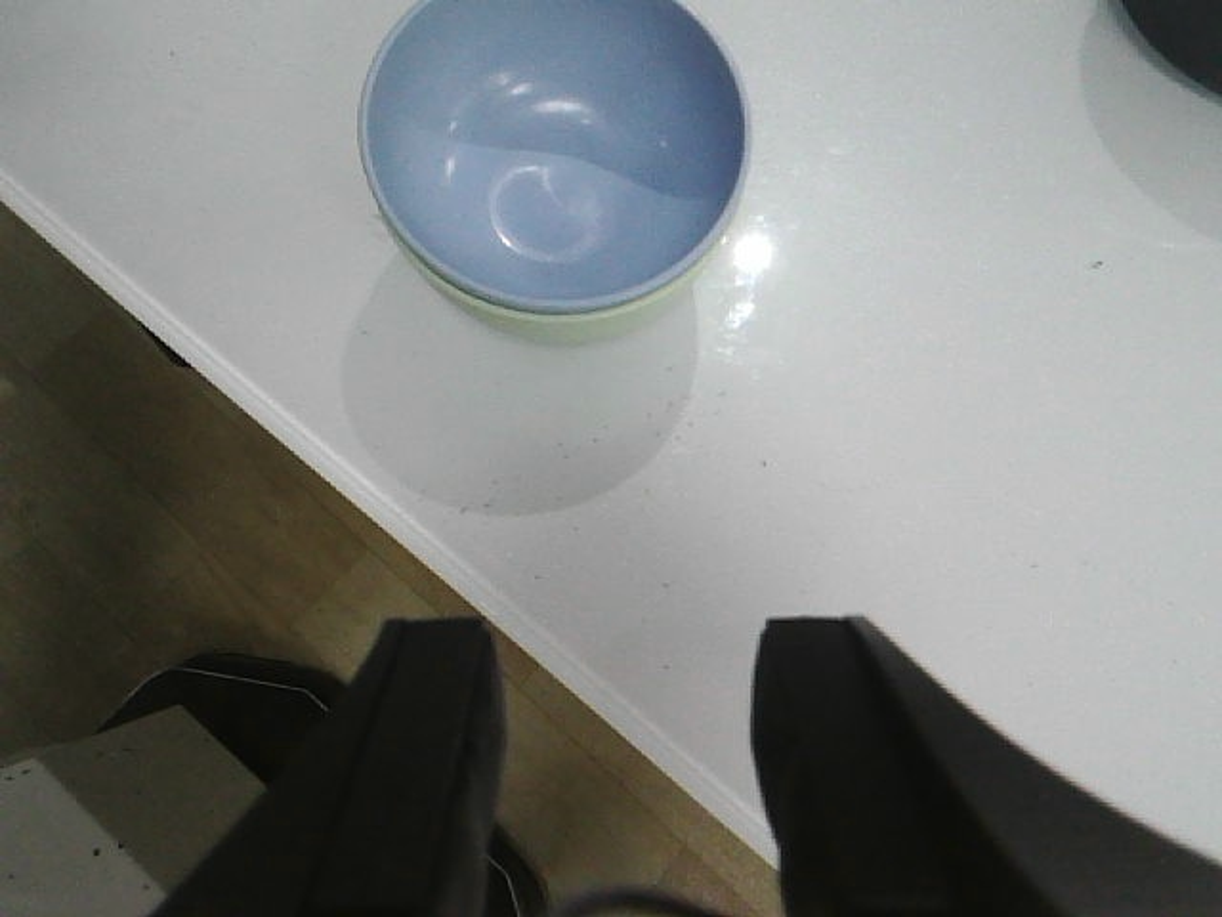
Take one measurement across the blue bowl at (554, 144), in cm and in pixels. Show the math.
Physical size ~ 13.1 cm
Edge pixels: (363, 157), (745, 157)
Size in the image = 745 - 363 = 382 px
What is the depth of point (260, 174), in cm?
40.5
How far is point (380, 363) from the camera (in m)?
0.375
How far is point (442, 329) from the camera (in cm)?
38.0
